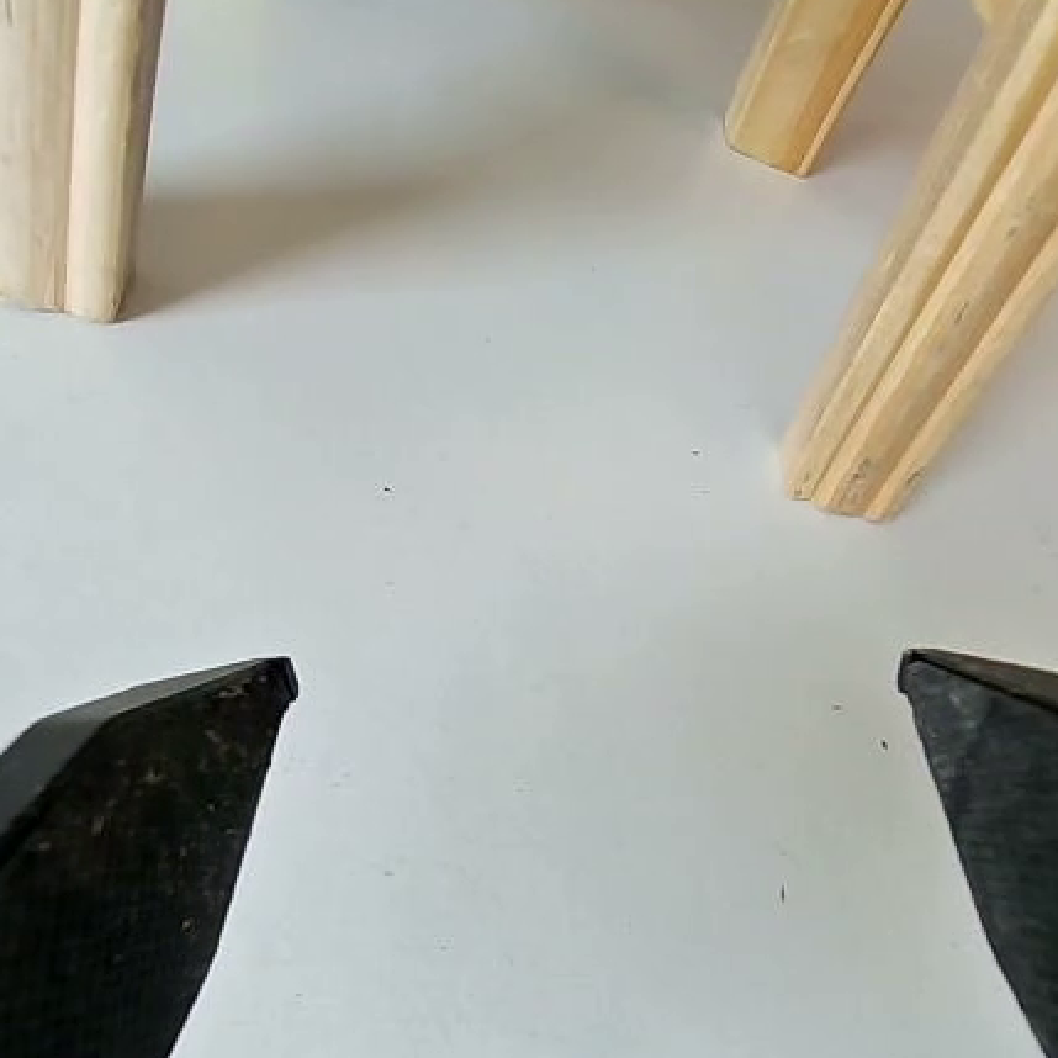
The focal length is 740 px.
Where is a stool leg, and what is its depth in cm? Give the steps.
Pixel: (824, 35)
Opposite edges: (760, 35), (853, 86)
Span in pixels = sqrt((853 - 760)^2 + (86 - 35)^2) = 106 px
Physical span: about 3.9 cm
Distance from the camera = focal length * physical span / span in pixels = 740 * 3.9 / 106 = 27.2 cm
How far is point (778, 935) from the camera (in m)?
0.150
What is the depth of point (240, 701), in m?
0.088
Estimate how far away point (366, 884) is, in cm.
12.9
